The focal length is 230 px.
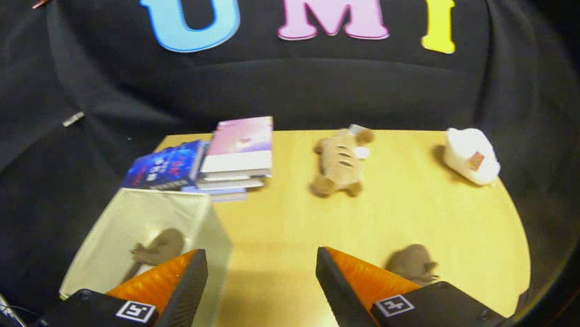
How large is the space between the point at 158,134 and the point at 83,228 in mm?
596

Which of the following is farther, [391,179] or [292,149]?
[292,149]

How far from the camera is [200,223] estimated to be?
11.84 inches

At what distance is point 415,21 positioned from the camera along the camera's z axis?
530mm

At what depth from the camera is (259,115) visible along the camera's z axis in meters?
0.803

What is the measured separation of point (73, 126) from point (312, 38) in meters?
1.025

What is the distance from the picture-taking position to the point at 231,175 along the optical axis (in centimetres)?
51.1

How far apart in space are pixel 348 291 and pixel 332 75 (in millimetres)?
720

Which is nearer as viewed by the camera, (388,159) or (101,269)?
(101,269)

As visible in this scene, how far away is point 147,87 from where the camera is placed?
2.360 feet

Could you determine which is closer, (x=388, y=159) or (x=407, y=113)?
(x=388, y=159)

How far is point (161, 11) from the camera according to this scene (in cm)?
50.4

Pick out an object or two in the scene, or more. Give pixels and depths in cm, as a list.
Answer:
- brown plush toy [341, 161]: 53.2 cm
- brown shoe [160, 247]: 38.5 cm
- translucent pale storage box [136, 230]: 38.1 cm
- yellow wooden table [298, 237]: 44.9 cm

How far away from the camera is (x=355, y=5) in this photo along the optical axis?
0.515 meters

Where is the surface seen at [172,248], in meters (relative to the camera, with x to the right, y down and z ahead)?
(-0.226, 0.194, 0.382)

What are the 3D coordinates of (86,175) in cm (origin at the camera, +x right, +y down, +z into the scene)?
(-85.8, 6.0, 70.3)

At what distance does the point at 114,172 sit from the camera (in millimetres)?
849

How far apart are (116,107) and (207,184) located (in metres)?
0.670
